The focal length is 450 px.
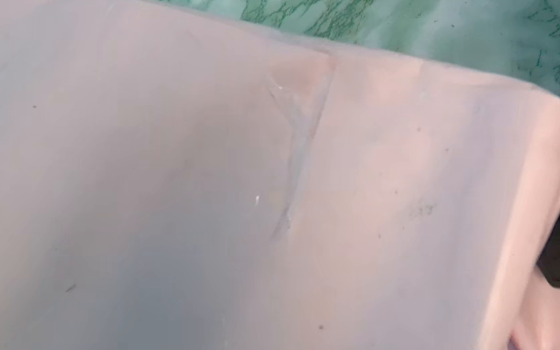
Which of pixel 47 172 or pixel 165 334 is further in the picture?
pixel 47 172

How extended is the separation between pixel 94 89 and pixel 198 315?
0.229 feet

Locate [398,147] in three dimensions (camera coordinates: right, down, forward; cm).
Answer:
(2.8, -0.6, 10.0)

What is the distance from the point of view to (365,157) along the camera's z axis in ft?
0.338

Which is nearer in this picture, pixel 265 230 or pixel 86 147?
pixel 265 230

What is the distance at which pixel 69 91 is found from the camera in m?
0.147

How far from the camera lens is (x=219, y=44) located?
12.8cm

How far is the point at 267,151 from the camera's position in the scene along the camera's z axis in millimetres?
115

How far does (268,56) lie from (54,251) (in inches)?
2.90

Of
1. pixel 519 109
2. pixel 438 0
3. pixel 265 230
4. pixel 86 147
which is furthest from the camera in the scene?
pixel 438 0

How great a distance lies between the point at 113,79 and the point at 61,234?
4.1cm

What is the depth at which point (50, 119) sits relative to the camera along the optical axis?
0.484ft

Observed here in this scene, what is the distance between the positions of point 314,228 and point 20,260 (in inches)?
3.26

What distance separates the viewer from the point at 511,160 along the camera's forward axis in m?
0.084

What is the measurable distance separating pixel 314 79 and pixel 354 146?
0.067 feet

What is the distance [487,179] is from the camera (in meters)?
0.087

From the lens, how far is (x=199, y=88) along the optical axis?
5.02 inches

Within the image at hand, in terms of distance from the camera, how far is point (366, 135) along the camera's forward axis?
10.4cm

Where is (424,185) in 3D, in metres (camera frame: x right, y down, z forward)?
(0.032, 0.002, 0.095)

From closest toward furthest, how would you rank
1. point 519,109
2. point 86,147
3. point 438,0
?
point 519,109, point 86,147, point 438,0

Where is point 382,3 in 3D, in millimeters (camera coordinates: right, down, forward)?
(48, -74, 202)

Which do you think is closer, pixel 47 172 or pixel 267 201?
pixel 267 201
